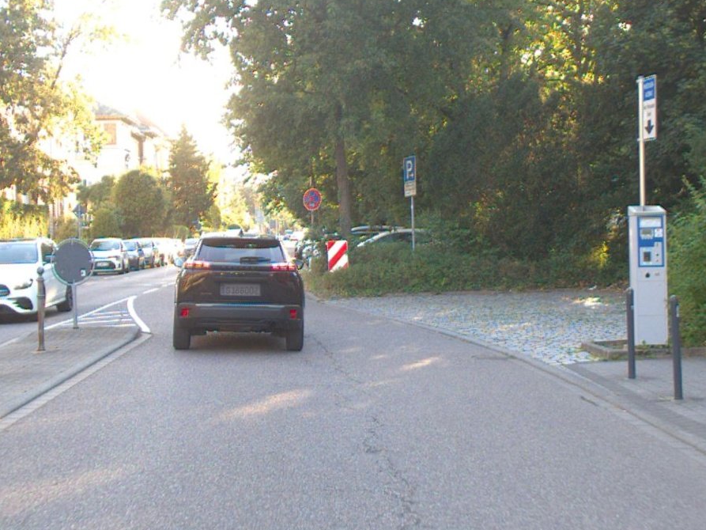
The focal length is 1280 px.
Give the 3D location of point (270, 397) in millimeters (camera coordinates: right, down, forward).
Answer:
(-775, 1194, 12097)

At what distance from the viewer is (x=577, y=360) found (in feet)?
51.5

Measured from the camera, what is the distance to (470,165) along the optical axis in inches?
1262

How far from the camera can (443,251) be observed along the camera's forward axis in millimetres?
32689

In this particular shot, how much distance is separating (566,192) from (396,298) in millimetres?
6406

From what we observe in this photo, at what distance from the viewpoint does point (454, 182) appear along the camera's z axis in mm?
32309

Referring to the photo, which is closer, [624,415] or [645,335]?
[624,415]

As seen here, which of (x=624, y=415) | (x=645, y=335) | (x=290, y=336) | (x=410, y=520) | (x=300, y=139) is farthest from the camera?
(x=300, y=139)

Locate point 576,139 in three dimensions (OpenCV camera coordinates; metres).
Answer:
(5.58, -2.97, 31.78)

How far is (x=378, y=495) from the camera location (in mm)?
7600

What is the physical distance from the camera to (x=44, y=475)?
319 inches

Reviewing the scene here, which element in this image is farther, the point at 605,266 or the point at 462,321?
the point at 605,266

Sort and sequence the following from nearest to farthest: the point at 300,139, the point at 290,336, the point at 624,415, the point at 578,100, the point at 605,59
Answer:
1. the point at 624,415
2. the point at 290,336
3. the point at 605,59
4. the point at 578,100
5. the point at 300,139

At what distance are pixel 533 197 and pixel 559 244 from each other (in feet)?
5.59

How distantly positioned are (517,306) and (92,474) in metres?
18.7

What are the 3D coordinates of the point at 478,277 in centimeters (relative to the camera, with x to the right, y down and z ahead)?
(317, 30, 3218)

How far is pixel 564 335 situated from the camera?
19287 mm

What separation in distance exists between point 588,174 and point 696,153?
240 inches

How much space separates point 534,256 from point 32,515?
27.1 metres

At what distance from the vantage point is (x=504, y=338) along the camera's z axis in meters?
19.4

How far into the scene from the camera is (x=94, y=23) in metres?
68.4

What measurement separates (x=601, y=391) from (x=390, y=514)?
6369 mm

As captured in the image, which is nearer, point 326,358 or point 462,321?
point 326,358
